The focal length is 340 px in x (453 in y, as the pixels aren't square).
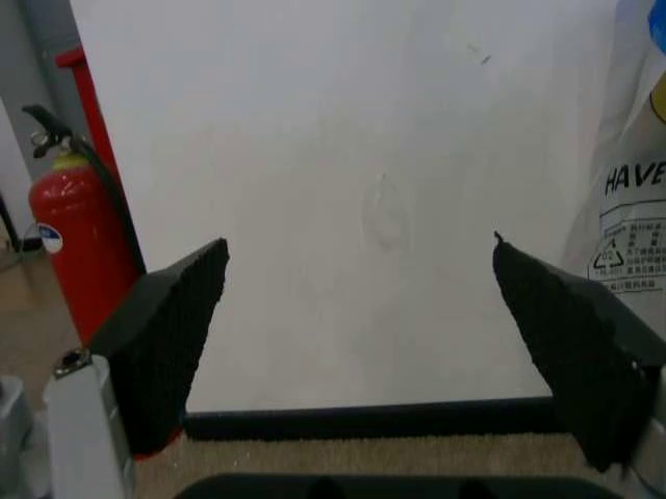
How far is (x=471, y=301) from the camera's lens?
19.06 inches

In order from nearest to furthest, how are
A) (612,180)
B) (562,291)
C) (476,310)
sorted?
(562,291) → (612,180) → (476,310)

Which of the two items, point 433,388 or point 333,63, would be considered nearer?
point 333,63

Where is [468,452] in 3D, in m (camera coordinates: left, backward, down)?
(-0.211, -0.515, 0.234)

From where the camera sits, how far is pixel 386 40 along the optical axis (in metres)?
0.408

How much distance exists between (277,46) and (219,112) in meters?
0.104

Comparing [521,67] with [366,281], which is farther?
[366,281]

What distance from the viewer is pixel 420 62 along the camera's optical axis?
410mm

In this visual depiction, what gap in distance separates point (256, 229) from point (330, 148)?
142mm

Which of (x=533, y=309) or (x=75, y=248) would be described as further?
(x=75, y=248)

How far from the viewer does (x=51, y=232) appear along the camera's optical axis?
1.609 ft

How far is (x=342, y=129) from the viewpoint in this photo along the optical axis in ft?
1.454

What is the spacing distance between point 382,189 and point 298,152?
0.121 m

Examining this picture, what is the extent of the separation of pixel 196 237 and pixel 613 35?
0.557 metres

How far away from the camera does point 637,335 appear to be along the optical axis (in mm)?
75

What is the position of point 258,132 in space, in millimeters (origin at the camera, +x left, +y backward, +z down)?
(99, -457, -120)

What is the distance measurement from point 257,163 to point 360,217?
0.506ft

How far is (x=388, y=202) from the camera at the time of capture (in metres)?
0.462

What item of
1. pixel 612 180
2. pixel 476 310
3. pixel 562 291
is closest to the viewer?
pixel 562 291

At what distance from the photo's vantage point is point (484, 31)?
1.289 ft

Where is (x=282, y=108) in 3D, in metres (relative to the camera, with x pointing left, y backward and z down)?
(0.065, -0.445, -0.141)

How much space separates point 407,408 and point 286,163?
344 mm

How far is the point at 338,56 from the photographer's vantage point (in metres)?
0.419
